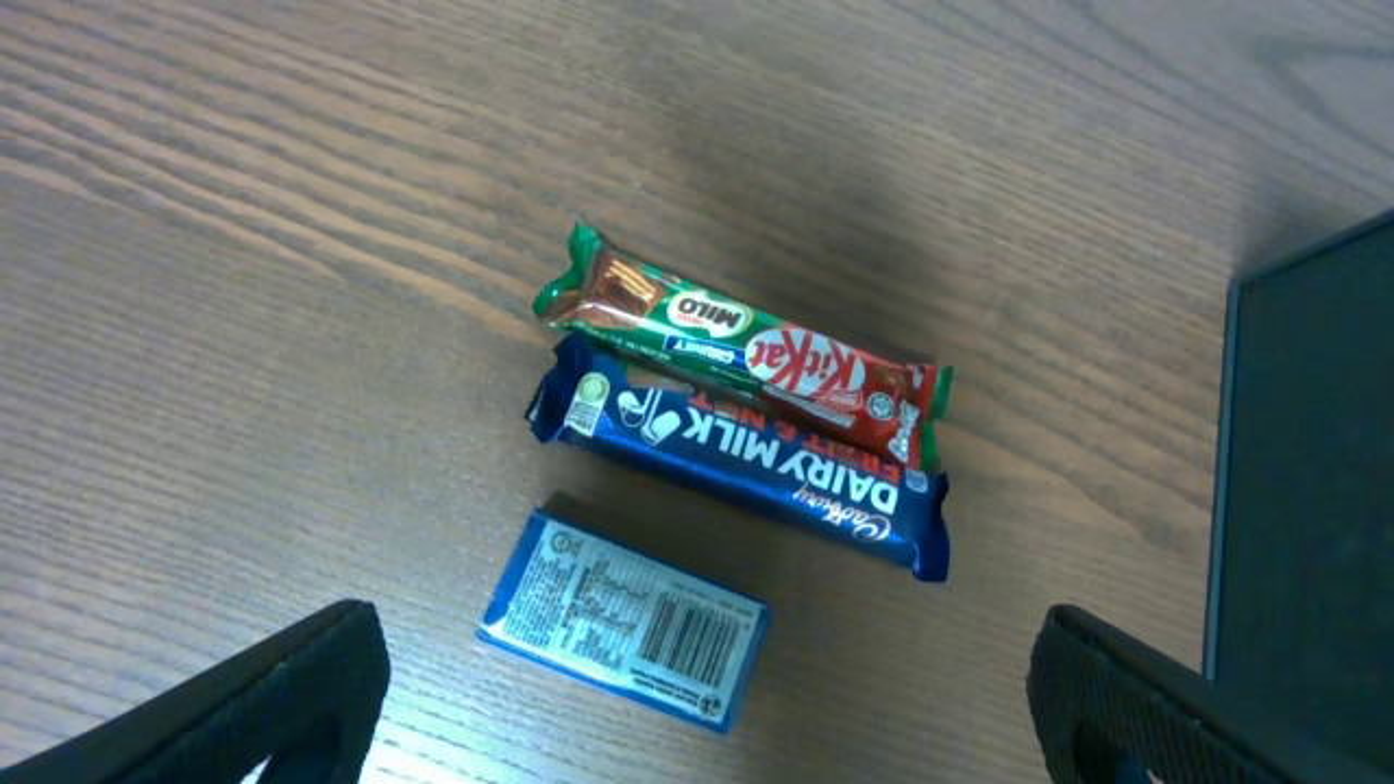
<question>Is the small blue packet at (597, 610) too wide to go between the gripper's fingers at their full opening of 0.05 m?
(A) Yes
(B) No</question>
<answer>B</answer>
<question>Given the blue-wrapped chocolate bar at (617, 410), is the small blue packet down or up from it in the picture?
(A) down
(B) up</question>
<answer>A</answer>
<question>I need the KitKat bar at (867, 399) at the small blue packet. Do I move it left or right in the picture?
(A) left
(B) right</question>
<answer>A</answer>
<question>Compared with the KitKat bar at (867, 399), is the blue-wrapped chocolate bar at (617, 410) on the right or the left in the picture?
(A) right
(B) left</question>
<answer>B</answer>
